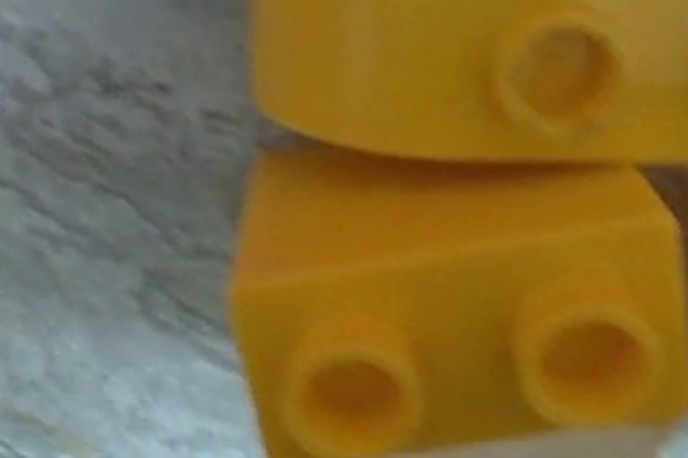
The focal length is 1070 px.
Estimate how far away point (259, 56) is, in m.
0.088
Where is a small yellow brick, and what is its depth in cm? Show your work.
Location: (459, 316)
Opposite edges: (237, 338), (686, 282)
Size in pixels = √((686 − 237)² + (338 − 282)²) = 452 px
True size ≈ 3.1 cm
Distance = focal length × true size / size in pixels = 1070 × 3.1 / 452 = 7.3 cm
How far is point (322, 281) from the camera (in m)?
0.073
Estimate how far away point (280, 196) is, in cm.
8.7
